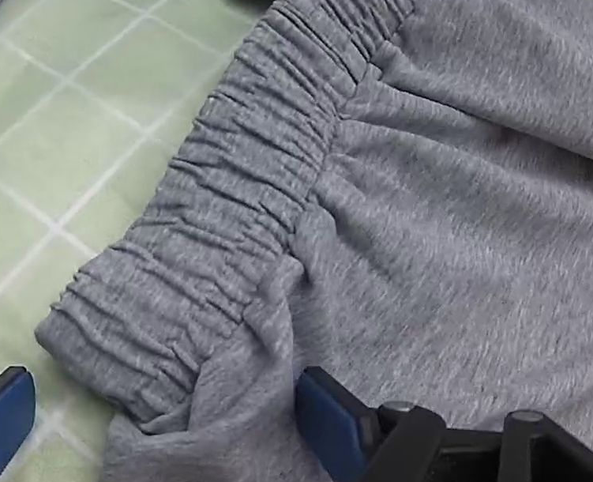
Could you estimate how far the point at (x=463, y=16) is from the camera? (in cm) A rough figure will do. 22
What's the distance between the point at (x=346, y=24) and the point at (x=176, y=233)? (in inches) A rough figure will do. 4
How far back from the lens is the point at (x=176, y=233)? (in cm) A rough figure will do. 16
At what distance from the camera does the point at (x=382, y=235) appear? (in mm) 172
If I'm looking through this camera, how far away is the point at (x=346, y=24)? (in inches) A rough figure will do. 8
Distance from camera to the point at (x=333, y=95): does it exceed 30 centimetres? No
